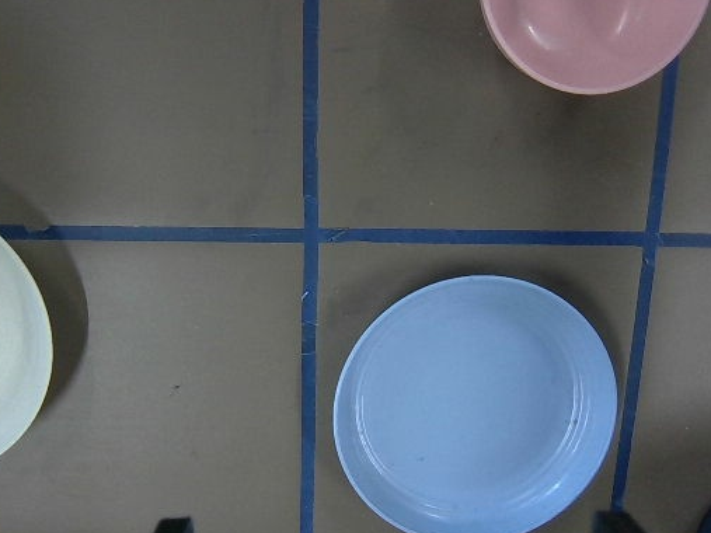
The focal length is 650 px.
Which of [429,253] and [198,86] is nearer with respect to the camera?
[198,86]

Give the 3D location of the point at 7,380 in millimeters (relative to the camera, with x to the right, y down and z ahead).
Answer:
(-240, 79, 442)

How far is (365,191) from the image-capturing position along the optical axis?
0.445m

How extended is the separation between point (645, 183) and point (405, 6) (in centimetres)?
20.2

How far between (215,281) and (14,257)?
12.6cm

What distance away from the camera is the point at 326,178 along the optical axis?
442 mm

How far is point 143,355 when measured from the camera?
45.4cm

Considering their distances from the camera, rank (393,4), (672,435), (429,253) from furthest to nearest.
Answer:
(672,435), (429,253), (393,4)

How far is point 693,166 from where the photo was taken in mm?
456

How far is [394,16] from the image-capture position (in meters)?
0.426

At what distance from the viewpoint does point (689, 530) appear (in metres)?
0.508

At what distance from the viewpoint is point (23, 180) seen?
0.429 metres

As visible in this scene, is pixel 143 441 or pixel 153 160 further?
pixel 143 441

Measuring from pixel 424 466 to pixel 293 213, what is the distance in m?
0.210

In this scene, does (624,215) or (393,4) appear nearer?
(393,4)

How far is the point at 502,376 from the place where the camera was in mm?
472

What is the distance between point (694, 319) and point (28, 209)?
18.58 inches

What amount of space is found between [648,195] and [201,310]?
320 millimetres

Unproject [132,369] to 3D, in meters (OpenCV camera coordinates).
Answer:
(-0.158, 0.073, 0.456)

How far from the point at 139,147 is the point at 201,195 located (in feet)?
0.164

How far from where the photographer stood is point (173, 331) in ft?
1.485

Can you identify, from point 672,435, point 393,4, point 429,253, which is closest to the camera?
point 393,4

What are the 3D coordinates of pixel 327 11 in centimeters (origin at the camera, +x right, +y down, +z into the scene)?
(-1.8, -16.2, 42.3)
